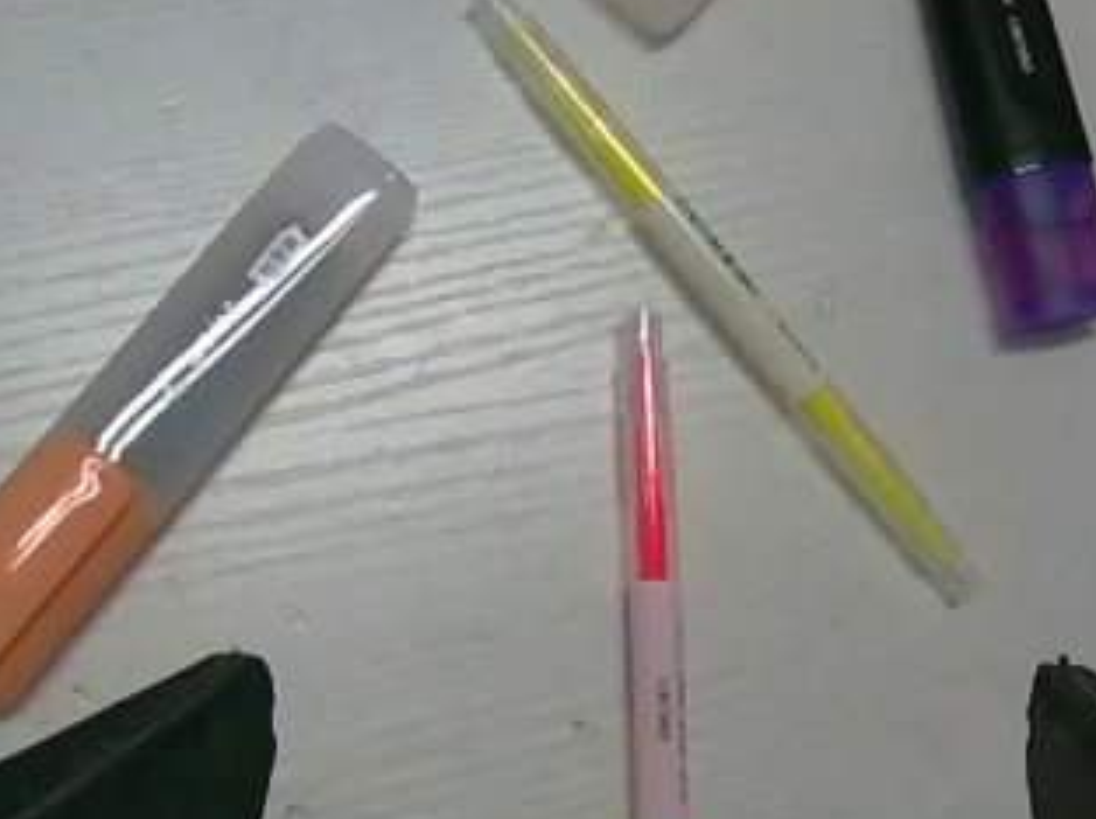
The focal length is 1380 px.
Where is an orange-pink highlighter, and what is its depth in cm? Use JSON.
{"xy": [82, 505], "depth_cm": 22.5}
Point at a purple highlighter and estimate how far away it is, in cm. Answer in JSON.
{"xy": [1003, 68], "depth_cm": 28.4}
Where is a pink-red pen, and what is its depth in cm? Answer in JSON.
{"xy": [642, 383], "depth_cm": 26.6}
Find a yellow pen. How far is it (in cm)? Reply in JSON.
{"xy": [684, 243], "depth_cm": 27.1}
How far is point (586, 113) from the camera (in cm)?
26.6
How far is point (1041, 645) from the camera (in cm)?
28.8
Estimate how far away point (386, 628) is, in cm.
25.0
